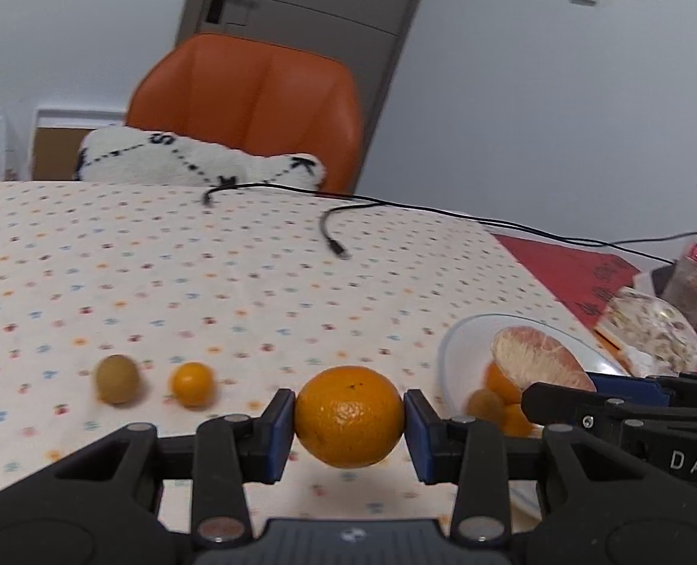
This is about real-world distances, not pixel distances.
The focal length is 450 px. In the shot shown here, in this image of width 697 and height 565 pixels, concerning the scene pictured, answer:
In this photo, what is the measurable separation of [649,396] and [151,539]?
212 mm

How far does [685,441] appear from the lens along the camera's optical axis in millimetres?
101

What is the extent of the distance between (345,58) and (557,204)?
104.6 centimetres

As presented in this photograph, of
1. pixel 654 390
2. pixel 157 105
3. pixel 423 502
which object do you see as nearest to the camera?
pixel 654 390

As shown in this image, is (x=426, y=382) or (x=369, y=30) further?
(x=369, y=30)

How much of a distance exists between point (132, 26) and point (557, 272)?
4.980 ft

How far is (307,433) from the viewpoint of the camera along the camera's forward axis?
0.138 metres

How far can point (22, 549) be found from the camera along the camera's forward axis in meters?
0.043

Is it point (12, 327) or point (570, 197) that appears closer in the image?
point (12, 327)

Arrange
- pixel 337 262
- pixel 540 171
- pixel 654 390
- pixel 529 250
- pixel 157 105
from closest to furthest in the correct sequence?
pixel 654 390, pixel 337 262, pixel 529 250, pixel 157 105, pixel 540 171

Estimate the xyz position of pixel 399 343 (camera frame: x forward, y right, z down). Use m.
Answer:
(0.342, 0.040, 0.047)

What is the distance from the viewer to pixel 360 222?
0.524 metres

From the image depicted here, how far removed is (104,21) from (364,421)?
1.650 m

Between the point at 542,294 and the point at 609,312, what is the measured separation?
0.088 m

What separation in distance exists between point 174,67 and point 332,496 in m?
0.853

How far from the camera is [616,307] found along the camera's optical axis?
456 millimetres

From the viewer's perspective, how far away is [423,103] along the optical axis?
5.085 ft

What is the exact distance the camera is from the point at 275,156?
0.877 m

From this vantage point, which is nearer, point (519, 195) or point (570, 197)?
point (570, 197)

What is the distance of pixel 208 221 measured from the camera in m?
0.418

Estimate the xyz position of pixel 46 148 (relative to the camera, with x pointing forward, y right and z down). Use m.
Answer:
(1.242, -1.057, -0.477)

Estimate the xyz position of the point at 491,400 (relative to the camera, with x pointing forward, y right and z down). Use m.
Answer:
(0.268, 0.091, 0.076)

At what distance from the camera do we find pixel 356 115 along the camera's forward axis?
0.827 metres
